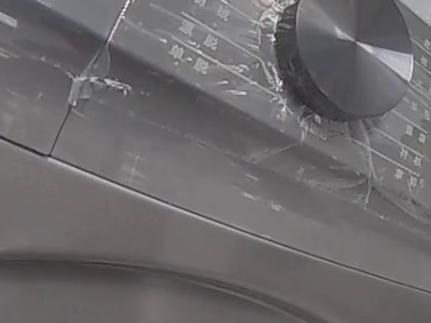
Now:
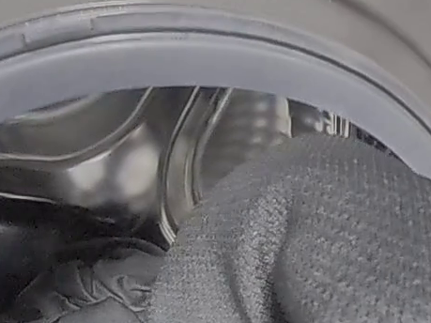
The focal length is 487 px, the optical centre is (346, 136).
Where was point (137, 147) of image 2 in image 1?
out of view
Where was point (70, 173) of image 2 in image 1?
out of view
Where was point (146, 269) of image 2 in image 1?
out of view
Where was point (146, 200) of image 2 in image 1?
out of view
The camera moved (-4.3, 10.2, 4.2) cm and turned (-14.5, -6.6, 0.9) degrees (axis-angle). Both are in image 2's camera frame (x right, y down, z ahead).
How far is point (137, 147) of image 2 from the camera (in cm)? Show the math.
Same point in image 1: out of view, so can't triangulate
Estimated depth ≈ 41.0 cm
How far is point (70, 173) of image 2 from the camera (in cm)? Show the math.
Same point in image 1: out of view, so can't triangulate
Estimated depth ≈ 39.0 cm
